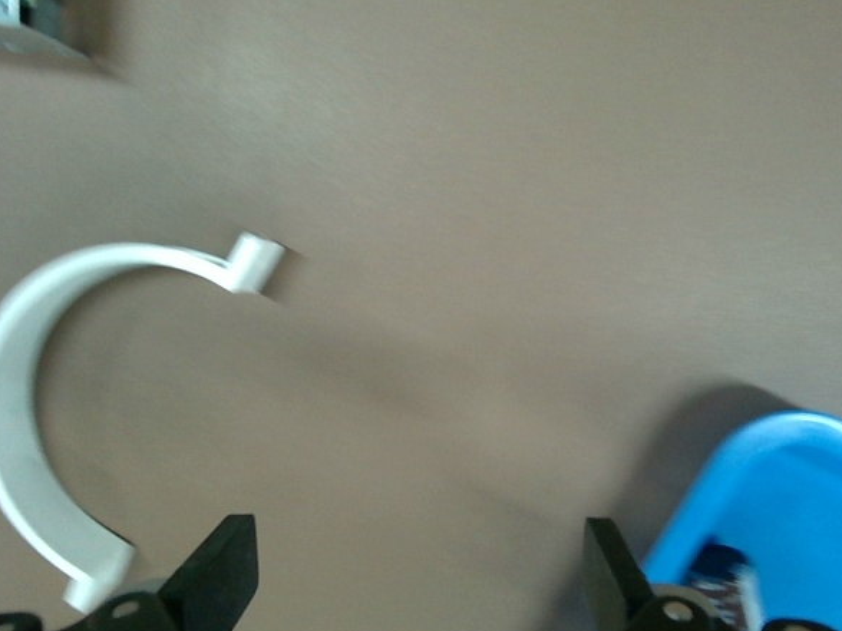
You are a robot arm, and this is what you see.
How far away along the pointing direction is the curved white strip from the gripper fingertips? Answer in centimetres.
9.5 cm

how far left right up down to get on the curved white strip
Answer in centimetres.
Left 16.2 cm / down 5.2 cm

